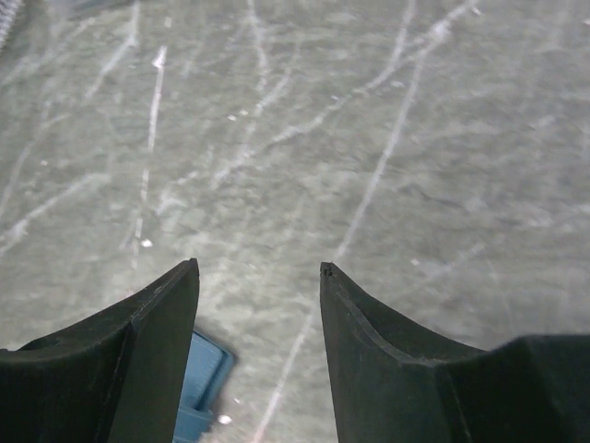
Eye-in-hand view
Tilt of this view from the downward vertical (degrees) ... 14
